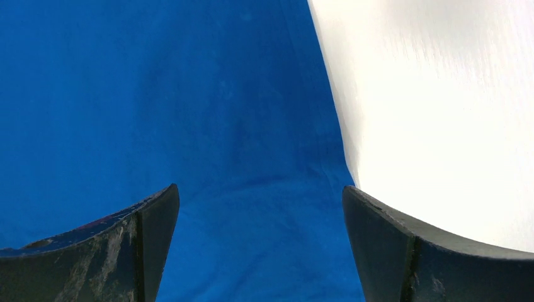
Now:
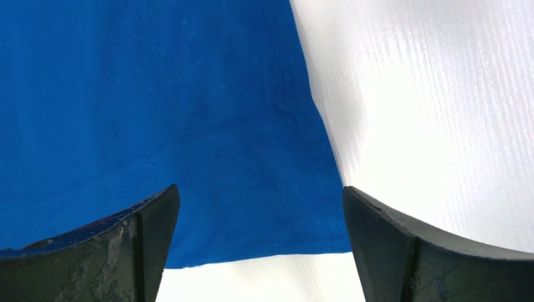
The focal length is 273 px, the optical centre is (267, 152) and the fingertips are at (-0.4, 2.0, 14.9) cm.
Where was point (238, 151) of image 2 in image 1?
[269, 206]
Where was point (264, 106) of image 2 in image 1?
[297, 166]
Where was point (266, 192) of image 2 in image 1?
[295, 246]
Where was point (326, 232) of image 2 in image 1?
[353, 286]
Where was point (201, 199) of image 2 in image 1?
[229, 248]
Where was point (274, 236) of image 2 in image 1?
[300, 288]
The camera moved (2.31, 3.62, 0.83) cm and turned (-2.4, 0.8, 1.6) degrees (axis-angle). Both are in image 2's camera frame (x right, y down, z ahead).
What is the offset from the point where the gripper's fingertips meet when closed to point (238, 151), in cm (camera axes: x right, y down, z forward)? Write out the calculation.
Match in image 1: (269, 206)
Lens distortion: small
Without the rotation = (269, 206) rotated by (2.4, -0.8, -1.6) degrees = (267, 194)
Parallax in y = 194 - 151 = 43 px
Pixels from centre = 194 - 152 = 42 px
Depth = (focal length * move down - pixels from centre * move ahead) / parallax = (273 * 3.62 - 42 * 0.83) / 43 = (988.26 - 34.86) / 43 = 953.4 / 43 = 22.2 cm
Right of the camera = (x - centre x) * depth / focal length = (238 - 267) * 22.2 / 273 = -2.4 cm
Down from the camera = (y - centre y) * depth / focal length = (151 - 152) * 22.2 / 273 = -0.1 cm
Offset = (right, down, depth) - fingertips = (-2.4, -0.1, 22.2) - (-0.4, 2.0, 14.9) = (-2.0, -2.1, 7.3) cm
Between the fingers? no
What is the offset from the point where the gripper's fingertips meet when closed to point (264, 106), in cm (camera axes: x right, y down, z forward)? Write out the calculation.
Match in image 1: (297, 166)
Lens distortion: small
Without the rotation = (297, 166) rotated by (2.4, -0.8, -1.6) degrees = (293, 154)
Parallax in y = 154 - 106 = 48 px
Pixels from centre = 154 - 152 = 2 px
Depth = (focal length * move down - pixels from centre * move ahead) / parallax = (273 * 3.62 - 2 * 0.83) / 48 = (988.26 - 1.66) / 48 = 986.6 / 48 = 20.6 cm
Right of the camera = (x - centre x) * depth / focal length = (264 - 267) * 20.6 / 273 = -0.2 cm
Down from the camera = (y - centre y) * depth / focal length = (106 - 152) * 20.6 / 273 = -3.5 cm
Offset = (right, down, depth) - fingertips = (-0.2, -3.5, 20.6) - (-0.4, 2.0, 14.9) = (0.2, -5.5, 5.7) cm
Between the fingers? no
